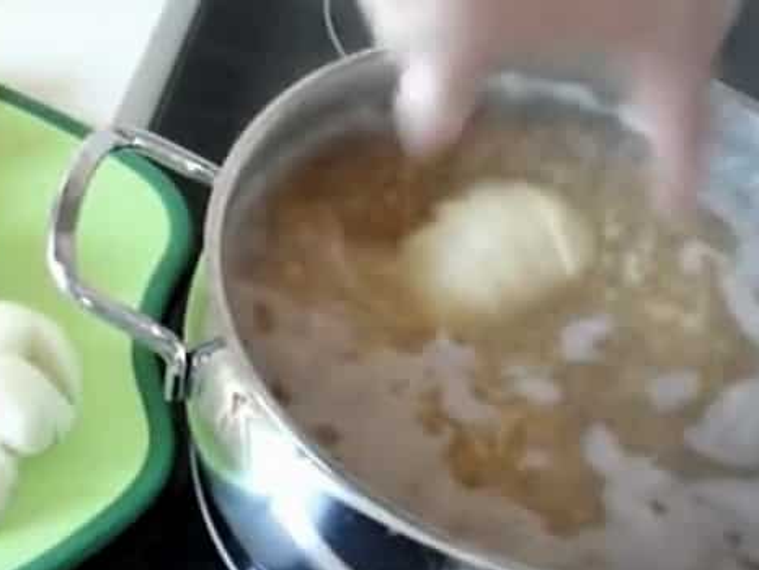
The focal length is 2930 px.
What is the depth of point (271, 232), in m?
1.025
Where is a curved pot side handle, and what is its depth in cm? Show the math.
Pixel: (71, 242)
Edges: (106, 131), (168, 399)
Span in pixels = √((168 − 106)² + (399 − 131)²) = 275 px
True span ≈ 9.5 cm
Distance = focal length × true span ÷ span in pixels = 2930 × 9.5 ÷ 275 = 101.2 cm
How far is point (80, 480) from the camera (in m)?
1.045
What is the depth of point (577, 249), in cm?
103.1
